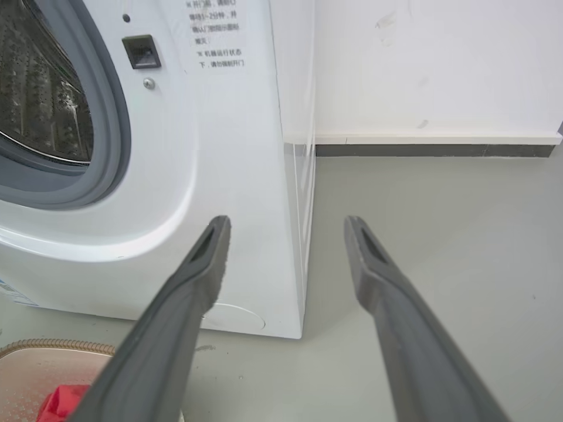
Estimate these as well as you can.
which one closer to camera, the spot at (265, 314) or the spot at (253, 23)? the spot at (253, 23)
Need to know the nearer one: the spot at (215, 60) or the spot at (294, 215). the spot at (215, 60)
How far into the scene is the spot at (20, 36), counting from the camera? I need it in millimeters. approx. 531 mm
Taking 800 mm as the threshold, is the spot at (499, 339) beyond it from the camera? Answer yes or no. no
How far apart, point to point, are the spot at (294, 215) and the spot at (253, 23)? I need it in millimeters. approx. 181 mm
